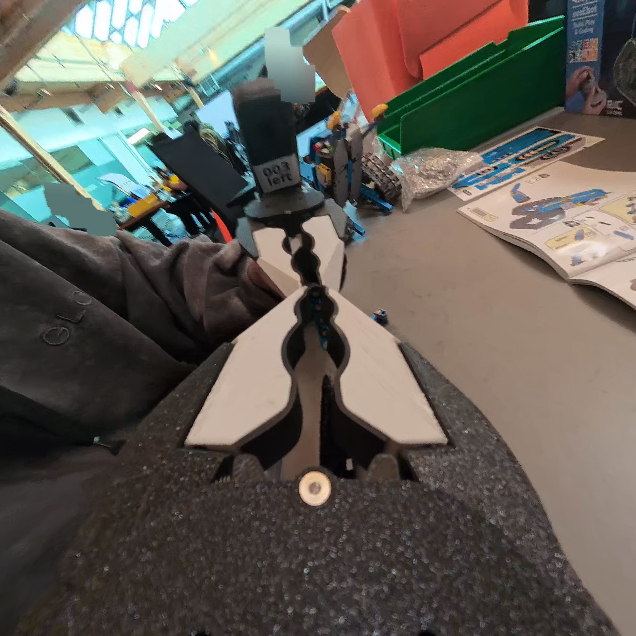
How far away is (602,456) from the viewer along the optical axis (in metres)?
0.147

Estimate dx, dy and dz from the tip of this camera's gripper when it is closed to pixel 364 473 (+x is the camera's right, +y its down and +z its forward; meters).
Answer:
(0.034, 0.127, 0.040)

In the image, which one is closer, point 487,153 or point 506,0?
point 487,153

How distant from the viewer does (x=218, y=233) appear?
11.057ft

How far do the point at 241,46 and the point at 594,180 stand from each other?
6869mm

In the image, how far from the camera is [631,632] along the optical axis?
10.9cm

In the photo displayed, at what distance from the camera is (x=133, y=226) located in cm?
312.9

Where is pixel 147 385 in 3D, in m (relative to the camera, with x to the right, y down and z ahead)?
(-0.218, 0.087, 0.341)

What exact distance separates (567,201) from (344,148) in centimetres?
26.4

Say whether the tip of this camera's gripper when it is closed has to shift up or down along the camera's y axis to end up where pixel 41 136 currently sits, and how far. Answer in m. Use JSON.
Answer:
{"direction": "up", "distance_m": 3.020}

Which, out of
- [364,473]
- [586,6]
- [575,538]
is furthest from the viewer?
[586,6]

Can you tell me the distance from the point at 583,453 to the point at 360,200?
0.474m

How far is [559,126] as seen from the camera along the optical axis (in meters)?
0.402

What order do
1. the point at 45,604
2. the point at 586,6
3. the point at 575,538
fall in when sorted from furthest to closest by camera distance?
the point at 586,6
the point at 575,538
the point at 45,604

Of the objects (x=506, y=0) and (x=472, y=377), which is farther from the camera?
(x=506, y=0)

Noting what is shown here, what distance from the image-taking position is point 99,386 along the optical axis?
29.7cm

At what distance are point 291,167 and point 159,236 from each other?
3.727 meters

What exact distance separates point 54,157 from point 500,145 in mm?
6899

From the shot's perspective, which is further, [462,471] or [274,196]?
[274,196]

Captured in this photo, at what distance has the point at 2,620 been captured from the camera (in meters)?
0.167

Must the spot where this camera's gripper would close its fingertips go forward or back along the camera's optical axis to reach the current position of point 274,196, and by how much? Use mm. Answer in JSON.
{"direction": "forward", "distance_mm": 100}

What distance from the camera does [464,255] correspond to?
0.303 meters

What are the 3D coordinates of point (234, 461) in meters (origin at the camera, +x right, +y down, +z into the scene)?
(-0.019, 0.032, 0.060)

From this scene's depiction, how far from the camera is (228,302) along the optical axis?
14.56 inches

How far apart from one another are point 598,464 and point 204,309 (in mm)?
405

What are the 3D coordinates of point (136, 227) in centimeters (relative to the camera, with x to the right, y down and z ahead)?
(-214.0, -107.1, 314.2)

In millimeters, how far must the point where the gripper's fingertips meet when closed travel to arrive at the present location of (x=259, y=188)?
159
